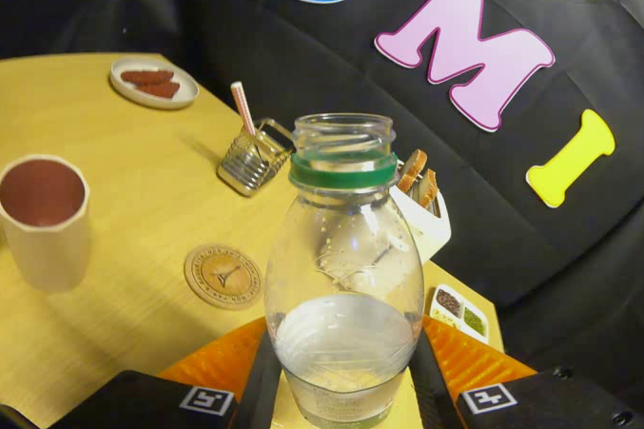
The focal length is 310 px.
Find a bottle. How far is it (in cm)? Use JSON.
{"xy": [344, 270], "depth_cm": 9.0}
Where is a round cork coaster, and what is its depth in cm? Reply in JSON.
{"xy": [222, 273], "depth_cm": 30.6}
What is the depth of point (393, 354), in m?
0.097
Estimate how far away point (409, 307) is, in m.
0.098
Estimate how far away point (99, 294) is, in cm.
19.4
